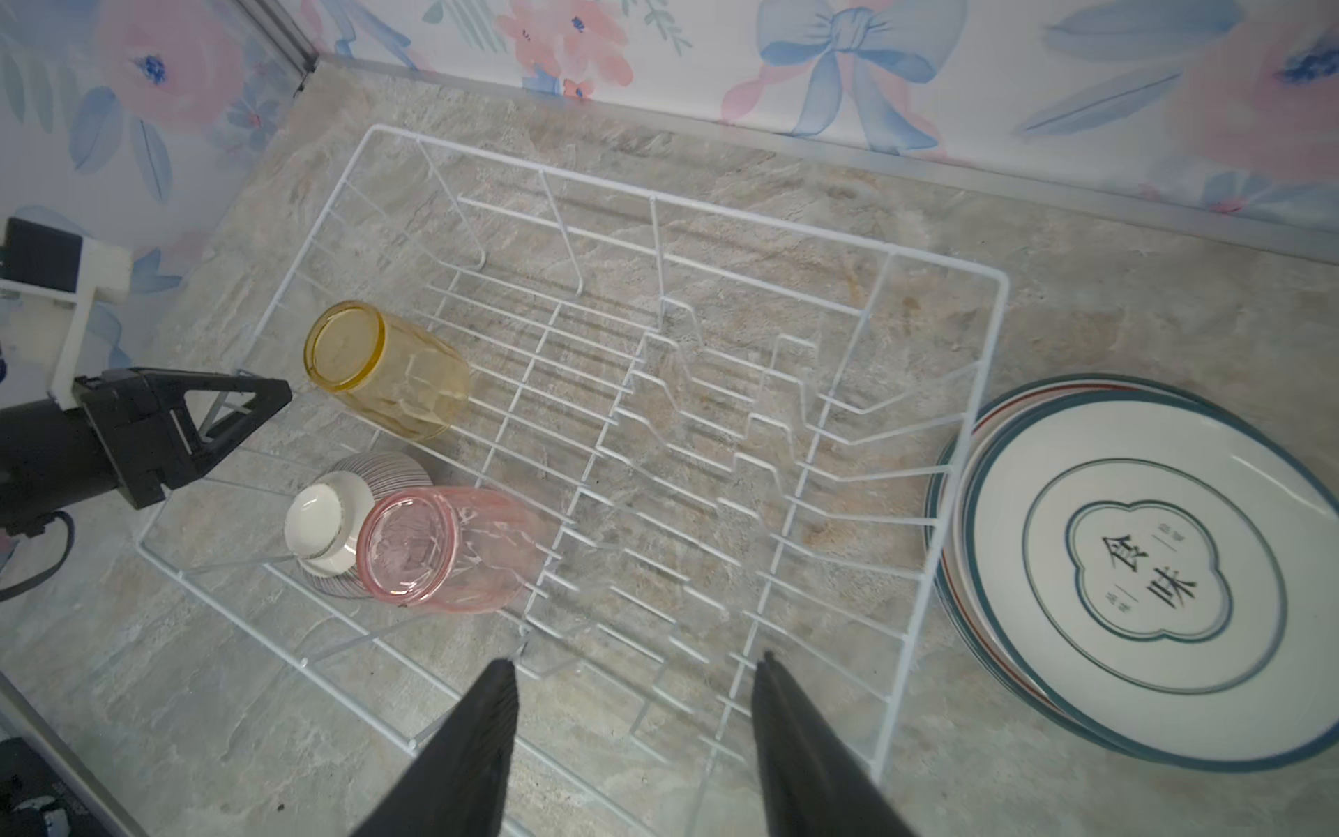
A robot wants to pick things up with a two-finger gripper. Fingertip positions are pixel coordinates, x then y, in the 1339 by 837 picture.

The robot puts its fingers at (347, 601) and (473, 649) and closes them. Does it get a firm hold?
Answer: No

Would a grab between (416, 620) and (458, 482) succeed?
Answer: Yes

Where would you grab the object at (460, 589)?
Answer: [[414, 632], [455, 471]]

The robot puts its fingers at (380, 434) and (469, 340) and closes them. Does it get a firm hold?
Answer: No

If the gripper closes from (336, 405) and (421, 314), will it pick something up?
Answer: Yes

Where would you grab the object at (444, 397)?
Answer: [[341, 418], [406, 309]]

